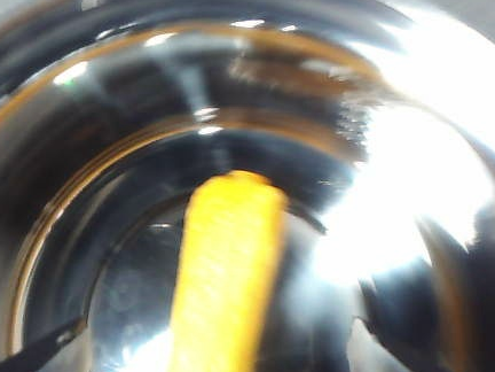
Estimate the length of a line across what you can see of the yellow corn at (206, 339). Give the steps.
True span ≈ 3.6 cm
Edge pixels: (166, 333), (256, 347)
Span in pixels = sqrt((256 - 166)^2 + (347 - 333)^2) = 91 px
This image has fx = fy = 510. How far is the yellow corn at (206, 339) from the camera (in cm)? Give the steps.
Depth = focal length * true span / span in pixels = 510 * 3.6 / 91 = 20.2 cm
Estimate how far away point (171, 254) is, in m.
0.250
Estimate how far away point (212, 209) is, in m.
0.202
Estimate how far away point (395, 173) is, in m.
0.211
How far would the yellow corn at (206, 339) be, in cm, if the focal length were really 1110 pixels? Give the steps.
Depth = focal length * true span / span in pixels = 1110 * 3.6 / 91 = 43.9 cm
